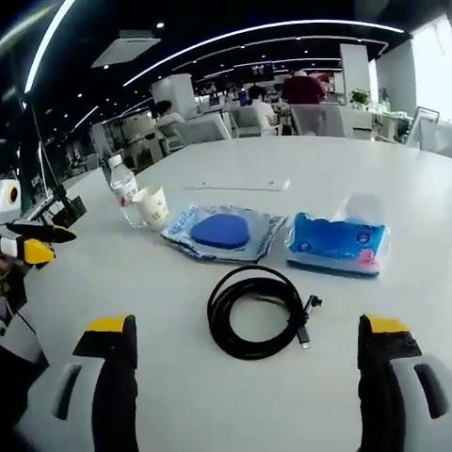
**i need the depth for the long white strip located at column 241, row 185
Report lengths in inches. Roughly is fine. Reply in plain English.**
The long white strip located at column 241, row 185 appears at a camera distance of 20 in.

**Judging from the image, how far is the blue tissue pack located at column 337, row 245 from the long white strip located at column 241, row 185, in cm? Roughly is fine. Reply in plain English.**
The 3D distance between the blue tissue pack located at column 337, row 245 and the long white strip located at column 241, row 185 comes to 33 cm.

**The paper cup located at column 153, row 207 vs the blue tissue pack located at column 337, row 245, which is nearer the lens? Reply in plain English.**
Between the paper cup located at column 153, row 207 and the blue tissue pack located at column 337, row 245, the lens is nearest to the blue tissue pack.

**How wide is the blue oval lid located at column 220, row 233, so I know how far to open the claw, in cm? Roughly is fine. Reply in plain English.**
The estimated width of the blue oval lid located at column 220, row 233 is 11 cm.

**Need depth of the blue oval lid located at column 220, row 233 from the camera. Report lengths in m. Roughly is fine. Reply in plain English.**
The blue oval lid located at column 220, row 233 has a depth from the camera of 0.35 m.

